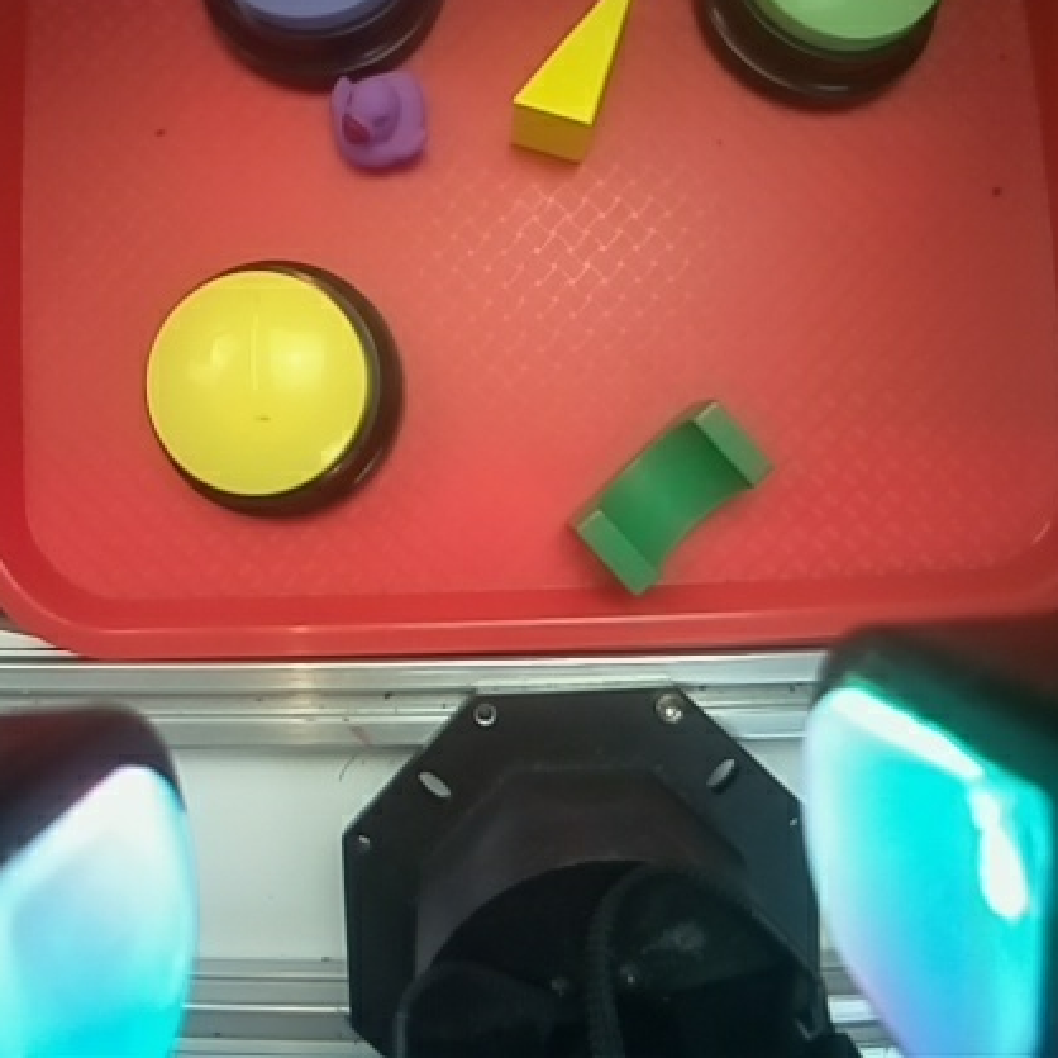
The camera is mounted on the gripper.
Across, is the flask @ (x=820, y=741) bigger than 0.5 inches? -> not in this picture
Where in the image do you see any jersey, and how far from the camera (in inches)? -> no jersey in this image
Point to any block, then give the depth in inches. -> (x=664, y=497), 11.0 inches
